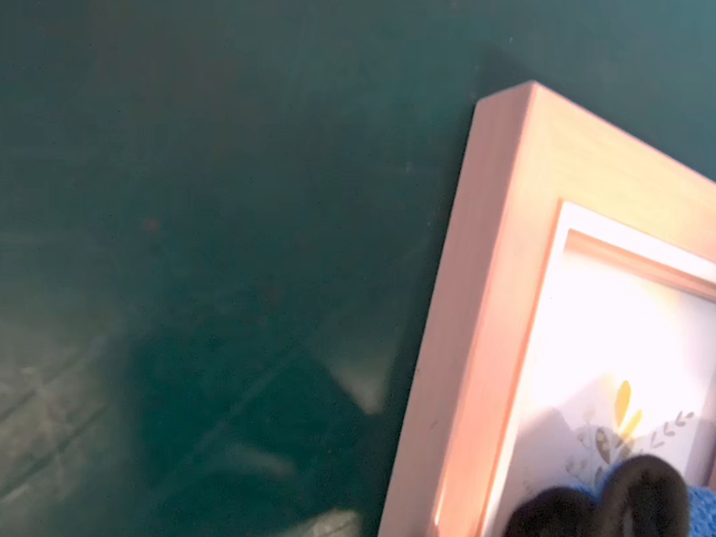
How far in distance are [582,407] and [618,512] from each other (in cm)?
2.5

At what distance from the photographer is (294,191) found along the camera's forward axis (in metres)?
0.09

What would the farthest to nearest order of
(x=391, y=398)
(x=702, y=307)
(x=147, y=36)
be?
(x=702, y=307) > (x=391, y=398) > (x=147, y=36)

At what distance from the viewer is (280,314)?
88 mm

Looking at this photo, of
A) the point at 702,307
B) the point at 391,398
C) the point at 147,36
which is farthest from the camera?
the point at 702,307

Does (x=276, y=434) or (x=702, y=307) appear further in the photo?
(x=702, y=307)

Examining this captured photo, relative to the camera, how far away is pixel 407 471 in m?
0.09

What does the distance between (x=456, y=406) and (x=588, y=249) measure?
0.158 ft

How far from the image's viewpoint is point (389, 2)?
0.08 metres

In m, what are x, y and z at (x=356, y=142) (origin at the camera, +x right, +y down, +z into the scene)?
(0.000, -0.022, 0.086)

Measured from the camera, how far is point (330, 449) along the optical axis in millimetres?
95

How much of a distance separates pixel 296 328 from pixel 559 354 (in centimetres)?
6.4

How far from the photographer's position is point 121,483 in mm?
85

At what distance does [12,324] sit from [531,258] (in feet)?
0.29

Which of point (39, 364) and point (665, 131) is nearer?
point (39, 364)

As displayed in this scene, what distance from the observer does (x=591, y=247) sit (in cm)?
9.7

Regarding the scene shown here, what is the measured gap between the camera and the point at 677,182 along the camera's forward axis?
92 millimetres

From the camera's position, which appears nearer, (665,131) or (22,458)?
(22,458)

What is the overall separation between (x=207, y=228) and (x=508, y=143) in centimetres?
5.5

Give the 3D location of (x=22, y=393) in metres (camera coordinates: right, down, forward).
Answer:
(-0.053, 0.019, 0.079)

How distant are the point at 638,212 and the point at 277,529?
0.10m

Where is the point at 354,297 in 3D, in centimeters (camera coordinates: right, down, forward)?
(0.0, 0.6, 9.1)

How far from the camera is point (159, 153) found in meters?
0.08
